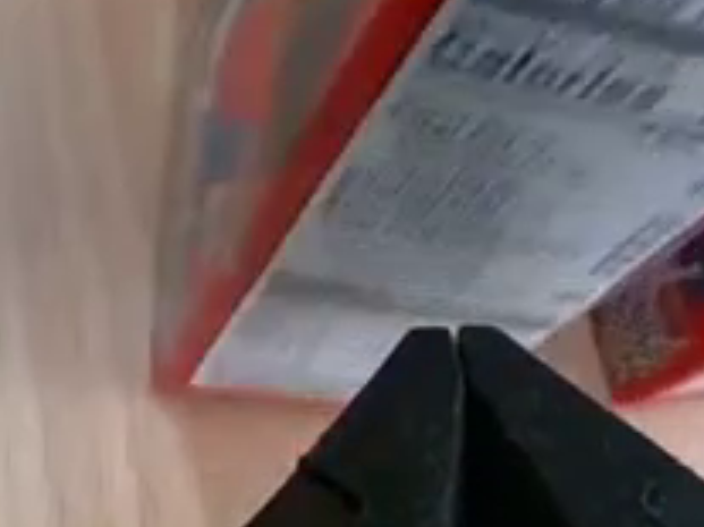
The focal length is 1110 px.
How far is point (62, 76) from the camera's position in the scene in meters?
0.160

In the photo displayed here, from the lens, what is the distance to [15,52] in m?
0.159

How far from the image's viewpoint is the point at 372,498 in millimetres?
71

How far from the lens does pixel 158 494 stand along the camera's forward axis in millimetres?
143

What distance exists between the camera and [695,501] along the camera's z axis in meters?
0.070

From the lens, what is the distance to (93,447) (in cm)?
14.2

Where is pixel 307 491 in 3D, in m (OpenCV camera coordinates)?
(-0.003, 0.014, 0.072)

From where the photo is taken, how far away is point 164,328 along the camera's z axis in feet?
0.477

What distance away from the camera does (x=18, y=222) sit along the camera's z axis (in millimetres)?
149

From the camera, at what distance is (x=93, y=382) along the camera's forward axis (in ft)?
0.476

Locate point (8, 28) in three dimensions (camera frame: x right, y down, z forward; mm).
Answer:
(-50, -34, 160)
